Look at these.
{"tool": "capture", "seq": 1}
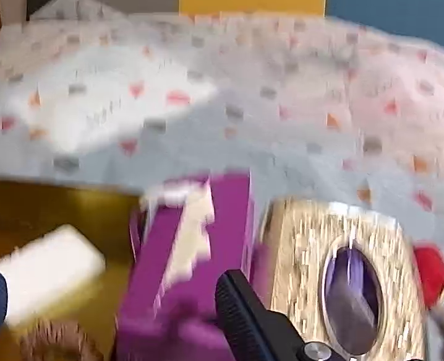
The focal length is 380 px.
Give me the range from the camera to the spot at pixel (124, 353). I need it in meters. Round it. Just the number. 0.18
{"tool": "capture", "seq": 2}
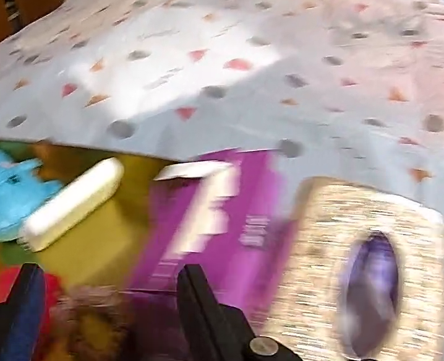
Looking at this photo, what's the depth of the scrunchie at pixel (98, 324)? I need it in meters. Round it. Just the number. 0.26
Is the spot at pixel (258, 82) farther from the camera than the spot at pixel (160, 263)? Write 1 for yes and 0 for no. 1
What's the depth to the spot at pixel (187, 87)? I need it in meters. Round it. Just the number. 0.52
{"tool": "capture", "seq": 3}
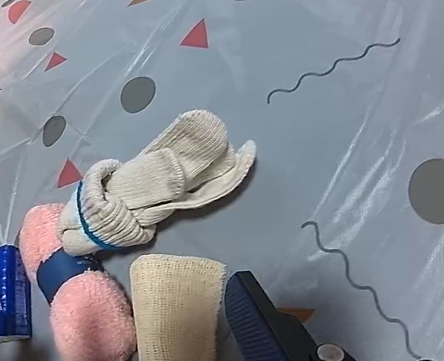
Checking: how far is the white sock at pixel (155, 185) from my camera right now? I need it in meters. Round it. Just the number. 0.20
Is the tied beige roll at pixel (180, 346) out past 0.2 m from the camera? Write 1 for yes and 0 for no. 0
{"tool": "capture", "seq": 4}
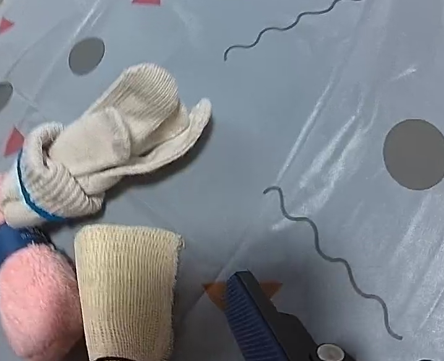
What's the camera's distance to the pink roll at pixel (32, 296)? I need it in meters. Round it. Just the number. 0.16
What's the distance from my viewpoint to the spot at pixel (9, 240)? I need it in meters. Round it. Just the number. 0.18
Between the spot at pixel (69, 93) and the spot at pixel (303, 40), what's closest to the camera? spot at pixel (303, 40)
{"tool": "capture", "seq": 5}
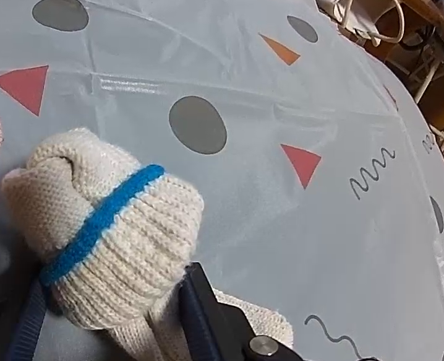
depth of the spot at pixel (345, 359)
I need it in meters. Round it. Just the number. 0.17
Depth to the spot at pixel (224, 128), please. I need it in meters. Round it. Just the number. 0.19
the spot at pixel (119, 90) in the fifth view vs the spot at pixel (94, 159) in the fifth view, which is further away spot at pixel (119, 90) in the fifth view
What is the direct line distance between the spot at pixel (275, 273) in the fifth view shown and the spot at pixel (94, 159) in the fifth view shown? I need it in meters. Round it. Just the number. 0.10
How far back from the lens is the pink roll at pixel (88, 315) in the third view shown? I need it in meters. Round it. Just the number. 0.19
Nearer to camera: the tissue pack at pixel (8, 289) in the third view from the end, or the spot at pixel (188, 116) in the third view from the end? spot at pixel (188, 116) in the third view from the end
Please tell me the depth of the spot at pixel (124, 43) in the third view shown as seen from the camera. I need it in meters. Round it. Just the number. 0.31
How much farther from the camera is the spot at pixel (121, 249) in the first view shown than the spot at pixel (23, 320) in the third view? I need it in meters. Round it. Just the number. 0.10
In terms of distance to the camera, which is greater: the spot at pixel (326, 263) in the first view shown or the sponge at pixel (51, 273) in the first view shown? sponge at pixel (51, 273) in the first view shown
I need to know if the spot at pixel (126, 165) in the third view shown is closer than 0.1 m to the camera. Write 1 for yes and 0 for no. 0
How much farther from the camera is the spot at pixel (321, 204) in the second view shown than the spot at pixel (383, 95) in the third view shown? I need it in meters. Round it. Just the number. 0.05
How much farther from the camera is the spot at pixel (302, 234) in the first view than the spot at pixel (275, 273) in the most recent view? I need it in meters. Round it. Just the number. 0.08
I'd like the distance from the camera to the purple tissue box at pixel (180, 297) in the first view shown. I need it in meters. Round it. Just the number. 0.16
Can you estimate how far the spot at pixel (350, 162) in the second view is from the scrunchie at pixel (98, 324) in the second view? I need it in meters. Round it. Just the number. 0.31
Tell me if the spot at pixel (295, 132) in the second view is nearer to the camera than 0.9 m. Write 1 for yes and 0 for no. 1
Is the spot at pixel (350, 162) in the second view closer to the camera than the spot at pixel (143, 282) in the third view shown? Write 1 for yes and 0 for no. 0
